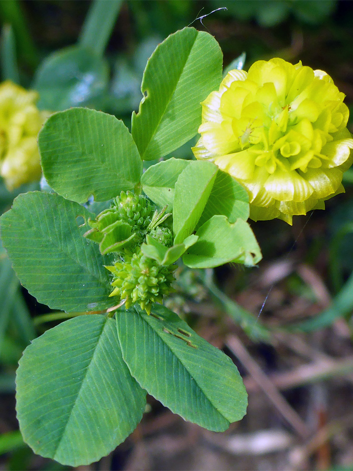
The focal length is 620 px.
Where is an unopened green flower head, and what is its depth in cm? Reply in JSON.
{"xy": [140, 281], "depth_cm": 5.3}
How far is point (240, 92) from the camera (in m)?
0.05
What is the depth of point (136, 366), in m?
0.05
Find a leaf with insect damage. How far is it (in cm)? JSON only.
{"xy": [181, 368], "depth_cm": 5.6}
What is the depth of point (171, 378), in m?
0.05
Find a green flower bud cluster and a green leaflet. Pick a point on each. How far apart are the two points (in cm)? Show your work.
Green flower bud cluster: pixel (129, 252), depth ≈ 5.5 cm
Green leaflet: pixel (76, 393), depth ≈ 5.4 cm
Offset in the image plane ≈ 1.3 cm
Depth offset = 5.5 - 5.4 = 0.1 cm
Total distance = √(offset in the image plane² + depth offset²) = √(1.3² + 0.1²) = 1.3 cm
